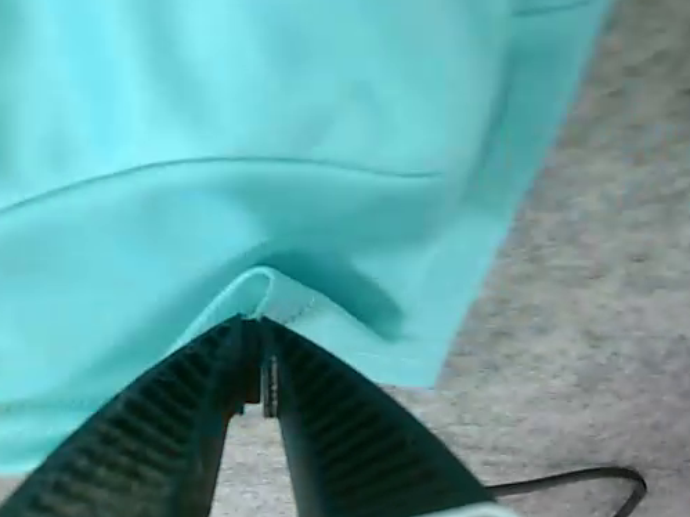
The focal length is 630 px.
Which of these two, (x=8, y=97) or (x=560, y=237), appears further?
(x=560, y=237)

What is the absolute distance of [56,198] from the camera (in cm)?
10.9

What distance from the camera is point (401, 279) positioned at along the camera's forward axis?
0.13 metres

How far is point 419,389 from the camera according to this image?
178 millimetres

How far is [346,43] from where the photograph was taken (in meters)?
0.10

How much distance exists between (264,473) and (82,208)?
12.9cm

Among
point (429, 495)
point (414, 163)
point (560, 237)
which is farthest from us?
point (560, 237)

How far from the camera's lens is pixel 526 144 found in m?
0.12

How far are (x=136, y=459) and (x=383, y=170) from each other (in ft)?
0.20

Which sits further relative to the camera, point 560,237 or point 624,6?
point 560,237

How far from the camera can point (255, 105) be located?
101 mm

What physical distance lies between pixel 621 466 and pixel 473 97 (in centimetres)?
17.1

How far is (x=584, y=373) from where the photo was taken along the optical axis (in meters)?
0.18

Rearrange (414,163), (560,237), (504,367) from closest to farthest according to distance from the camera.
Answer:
1. (414,163)
2. (560,237)
3. (504,367)

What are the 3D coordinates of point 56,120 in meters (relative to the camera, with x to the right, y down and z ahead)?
(-0.048, -0.023, 0.102)

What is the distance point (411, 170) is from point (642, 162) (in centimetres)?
4.6

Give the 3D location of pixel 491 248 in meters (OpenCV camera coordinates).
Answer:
(0.030, -0.002, 0.132)

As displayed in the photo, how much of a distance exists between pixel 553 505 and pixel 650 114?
0.585 feet

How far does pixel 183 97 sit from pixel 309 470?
6.2cm

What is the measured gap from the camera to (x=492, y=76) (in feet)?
0.34

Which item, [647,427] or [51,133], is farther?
[647,427]

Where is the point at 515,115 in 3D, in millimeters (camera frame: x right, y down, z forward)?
(29, -25, 110)

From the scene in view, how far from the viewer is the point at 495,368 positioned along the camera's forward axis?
0.17 meters
